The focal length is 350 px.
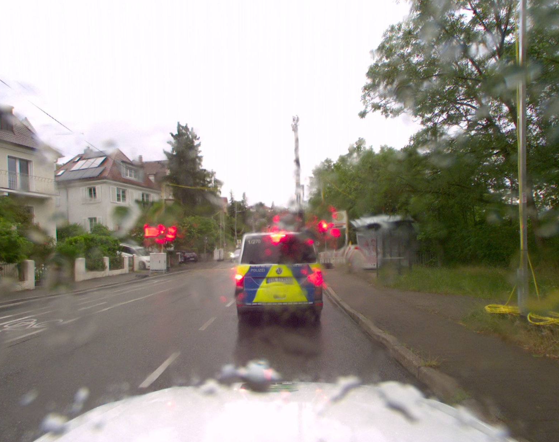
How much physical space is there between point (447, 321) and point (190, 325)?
16.5ft

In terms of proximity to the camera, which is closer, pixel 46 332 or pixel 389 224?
pixel 46 332

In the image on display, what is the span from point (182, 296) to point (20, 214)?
50.2ft

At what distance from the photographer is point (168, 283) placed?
1579 cm

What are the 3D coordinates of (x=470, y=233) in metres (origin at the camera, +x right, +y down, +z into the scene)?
(8.64, 0.60, 16.34)

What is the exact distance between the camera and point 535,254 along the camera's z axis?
536 inches

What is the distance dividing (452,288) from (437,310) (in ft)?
11.3

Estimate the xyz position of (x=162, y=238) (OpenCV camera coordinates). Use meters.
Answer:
(-7.99, 1.19, 23.37)

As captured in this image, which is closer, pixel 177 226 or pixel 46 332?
pixel 46 332

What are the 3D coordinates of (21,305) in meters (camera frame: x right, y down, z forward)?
(-7.43, 2.41, 9.57)

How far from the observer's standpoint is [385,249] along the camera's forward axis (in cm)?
1903

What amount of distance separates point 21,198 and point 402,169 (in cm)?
2261

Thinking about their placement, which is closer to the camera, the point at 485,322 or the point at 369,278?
the point at 485,322

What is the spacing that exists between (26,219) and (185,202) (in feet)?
99.7

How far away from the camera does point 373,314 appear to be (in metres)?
7.41

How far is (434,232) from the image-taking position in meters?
18.4

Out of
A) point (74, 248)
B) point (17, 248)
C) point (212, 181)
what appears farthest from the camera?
point (212, 181)

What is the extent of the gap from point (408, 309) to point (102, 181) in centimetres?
3324

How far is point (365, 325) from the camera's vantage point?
652cm

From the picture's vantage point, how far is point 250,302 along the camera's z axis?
7028 mm

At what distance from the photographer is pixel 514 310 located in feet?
17.7

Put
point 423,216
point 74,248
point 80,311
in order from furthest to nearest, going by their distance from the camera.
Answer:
point 423,216, point 74,248, point 80,311

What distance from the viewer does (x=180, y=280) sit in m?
17.3
